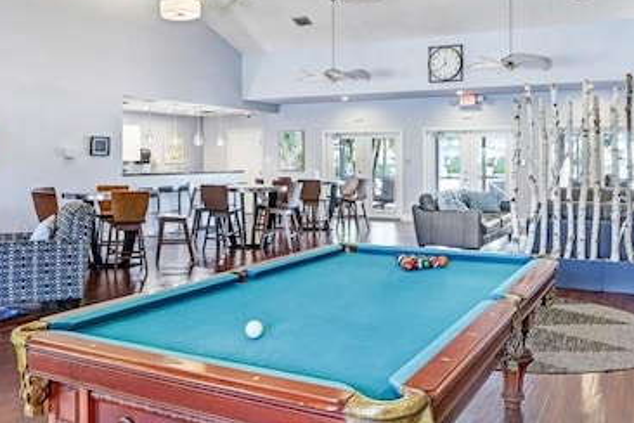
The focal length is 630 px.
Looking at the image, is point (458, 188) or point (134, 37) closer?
point (134, 37)

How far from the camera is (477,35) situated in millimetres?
10854

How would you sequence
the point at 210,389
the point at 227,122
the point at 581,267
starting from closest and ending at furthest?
the point at 210,389
the point at 581,267
the point at 227,122

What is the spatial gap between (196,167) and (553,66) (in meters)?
9.14

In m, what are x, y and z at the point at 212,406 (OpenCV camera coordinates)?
(-0.24, 0.45, 1.52)

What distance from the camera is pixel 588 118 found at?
668 cm

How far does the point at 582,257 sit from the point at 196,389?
6090 mm

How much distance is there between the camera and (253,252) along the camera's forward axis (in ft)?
29.0

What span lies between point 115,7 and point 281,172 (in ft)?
19.7

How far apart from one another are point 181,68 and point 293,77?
2.40 meters

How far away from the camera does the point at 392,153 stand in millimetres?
13628

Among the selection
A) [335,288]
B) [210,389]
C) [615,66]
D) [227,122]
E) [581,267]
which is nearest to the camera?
[210,389]

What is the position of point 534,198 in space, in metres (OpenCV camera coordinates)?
(2.44, -0.16, 7.07)

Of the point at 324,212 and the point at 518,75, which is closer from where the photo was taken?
the point at 518,75

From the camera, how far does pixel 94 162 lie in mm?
9719

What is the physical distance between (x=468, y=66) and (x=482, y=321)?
9.32 meters

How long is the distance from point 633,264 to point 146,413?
5865mm

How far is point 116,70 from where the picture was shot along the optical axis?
9988mm

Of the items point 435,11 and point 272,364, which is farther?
point 435,11

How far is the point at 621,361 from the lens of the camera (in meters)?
4.30

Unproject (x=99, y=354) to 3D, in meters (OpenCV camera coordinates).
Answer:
(-0.57, 0.37, 1.71)

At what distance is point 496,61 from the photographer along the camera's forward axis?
9.96 m

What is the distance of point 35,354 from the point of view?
1841 mm
